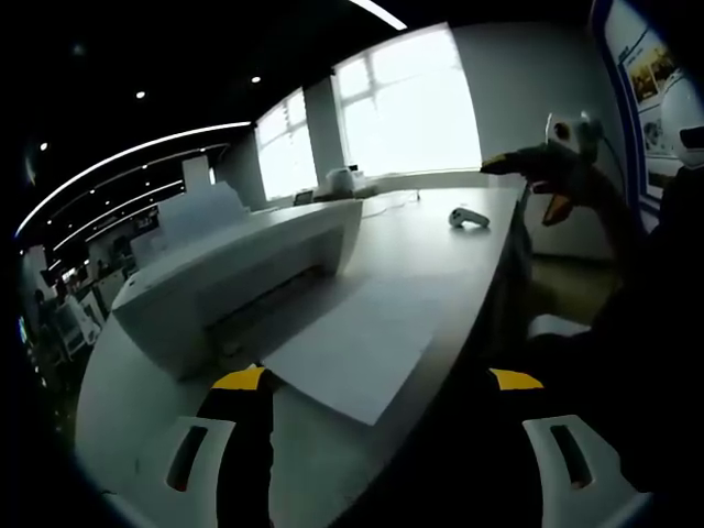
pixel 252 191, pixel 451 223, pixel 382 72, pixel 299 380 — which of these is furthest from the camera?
pixel 252 191

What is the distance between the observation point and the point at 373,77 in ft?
7.068

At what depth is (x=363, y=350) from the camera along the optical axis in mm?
203

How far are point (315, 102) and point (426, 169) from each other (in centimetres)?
200.5

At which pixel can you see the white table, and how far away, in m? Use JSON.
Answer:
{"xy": [452, 259], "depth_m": 0.461}

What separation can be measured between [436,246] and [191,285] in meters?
0.494

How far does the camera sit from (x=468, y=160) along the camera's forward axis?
2.025 meters

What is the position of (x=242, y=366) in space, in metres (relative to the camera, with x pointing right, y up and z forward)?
(-0.156, -0.122, 0.232)

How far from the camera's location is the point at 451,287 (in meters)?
0.359

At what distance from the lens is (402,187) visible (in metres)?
2.621

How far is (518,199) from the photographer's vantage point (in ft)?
3.316

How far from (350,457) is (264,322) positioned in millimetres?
242

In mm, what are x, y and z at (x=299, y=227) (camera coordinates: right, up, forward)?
(-98, 53, 305)

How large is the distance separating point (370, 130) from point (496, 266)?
9.003ft

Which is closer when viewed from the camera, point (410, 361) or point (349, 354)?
point (410, 361)

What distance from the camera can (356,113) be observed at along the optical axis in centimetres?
253.9

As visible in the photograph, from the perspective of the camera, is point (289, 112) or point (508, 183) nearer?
point (508, 183)

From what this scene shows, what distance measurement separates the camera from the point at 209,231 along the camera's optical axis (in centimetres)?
44.7
